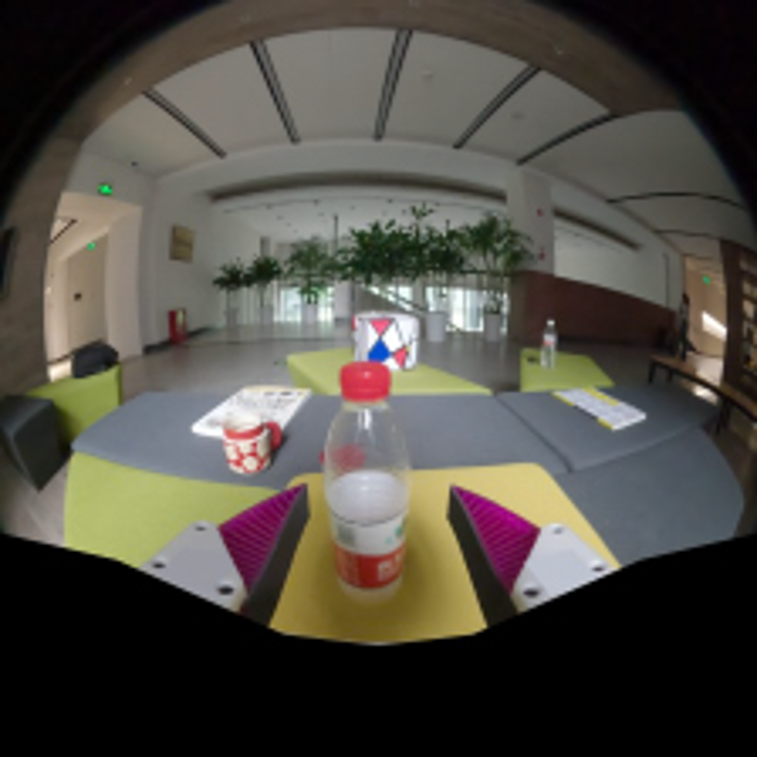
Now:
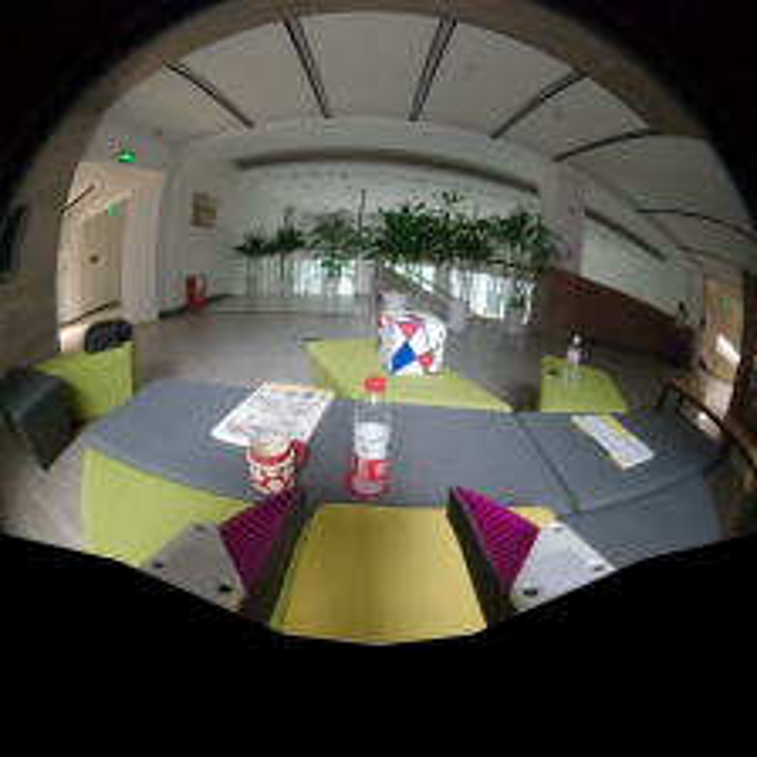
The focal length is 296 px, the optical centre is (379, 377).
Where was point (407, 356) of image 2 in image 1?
[382, 353]
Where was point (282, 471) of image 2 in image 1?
[255, 447]
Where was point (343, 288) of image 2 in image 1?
[322, 315]
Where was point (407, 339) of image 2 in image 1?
[380, 336]
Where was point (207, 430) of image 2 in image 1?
[188, 427]
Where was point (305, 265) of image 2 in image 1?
[284, 296]
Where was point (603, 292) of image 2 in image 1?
[579, 288]
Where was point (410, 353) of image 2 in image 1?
[384, 349]
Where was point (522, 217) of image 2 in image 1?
[491, 224]
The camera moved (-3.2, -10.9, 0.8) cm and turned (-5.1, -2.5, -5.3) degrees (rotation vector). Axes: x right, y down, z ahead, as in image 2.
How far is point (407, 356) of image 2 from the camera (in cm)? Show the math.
Match in image 1: (382, 353)
Lens distortion: small
With the camera's turn undone = (382, 353) rotated by (5.1, 2.5, 5.3) degrees = (398, 327)
Parallax in y = 327 - 356 = -29 px
Pixels from centre = 327 - 377 = -50 px
Depth = (focal length * move down - pixels from centre * move ahead) / parallax = (296 * (-10.9) - (-50) * 0.8) / (-29) = (-3226.4 - (-40)) / (-29) = -3186.4 / (-29) = 109.9 cm
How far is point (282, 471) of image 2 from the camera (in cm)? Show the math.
Match in image 1: (255, 447)
Lens distortion: too large to triangulate
Estimated depth ≈ 49.9 cm
